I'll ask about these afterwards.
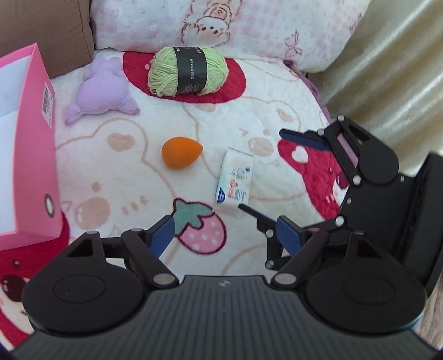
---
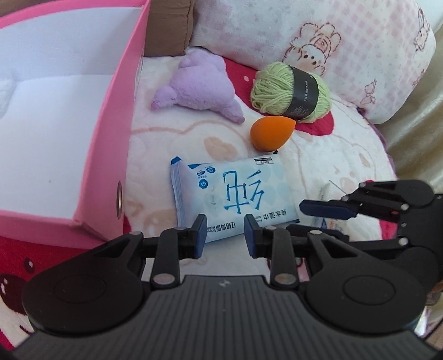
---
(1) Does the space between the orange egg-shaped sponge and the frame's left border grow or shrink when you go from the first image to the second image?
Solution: Grow
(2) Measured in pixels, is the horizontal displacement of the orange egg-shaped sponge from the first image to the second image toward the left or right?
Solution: Right
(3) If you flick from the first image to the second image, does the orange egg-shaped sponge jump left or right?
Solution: Right
